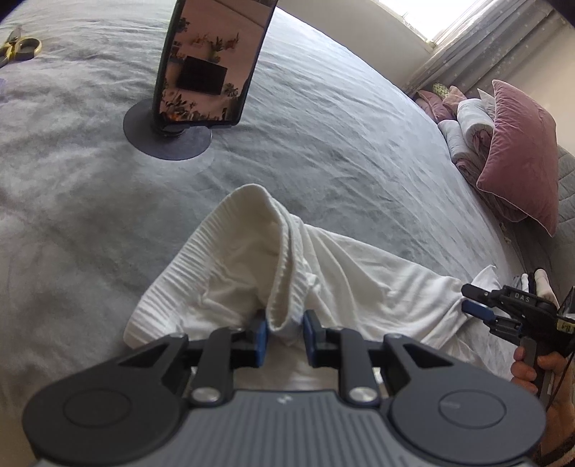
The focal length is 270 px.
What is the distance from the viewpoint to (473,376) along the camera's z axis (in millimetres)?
57

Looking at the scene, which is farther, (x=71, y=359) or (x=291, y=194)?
(x=291, y=194)

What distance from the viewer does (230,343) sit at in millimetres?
89

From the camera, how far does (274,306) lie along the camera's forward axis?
151mm

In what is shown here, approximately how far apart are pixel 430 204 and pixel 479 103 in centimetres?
119.0

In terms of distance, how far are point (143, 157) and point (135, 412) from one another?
0.622 ft

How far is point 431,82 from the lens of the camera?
174.1 cm

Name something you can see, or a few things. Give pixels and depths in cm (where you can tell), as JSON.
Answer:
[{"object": "white pants", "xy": [251, 273], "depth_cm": 17.3}, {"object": "pink pillow", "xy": [517, 158]}, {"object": "grey bedspread", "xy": [323, 143], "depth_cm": 32.8}, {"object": "round stand", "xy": [147, 134], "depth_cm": 19.4}]

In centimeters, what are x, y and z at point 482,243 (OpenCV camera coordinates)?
(52.3, -2.6, 57.2)

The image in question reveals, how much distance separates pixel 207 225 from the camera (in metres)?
0.163

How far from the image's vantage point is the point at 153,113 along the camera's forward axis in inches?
5.74

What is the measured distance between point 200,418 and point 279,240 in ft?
0.431

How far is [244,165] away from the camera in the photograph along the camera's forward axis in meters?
0.230

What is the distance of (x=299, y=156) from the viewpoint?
281 millimetres

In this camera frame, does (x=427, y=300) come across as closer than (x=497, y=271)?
Yes

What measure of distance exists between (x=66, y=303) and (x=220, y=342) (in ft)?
0.305

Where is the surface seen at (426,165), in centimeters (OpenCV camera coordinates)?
(36.4, -22.5, 59.5)
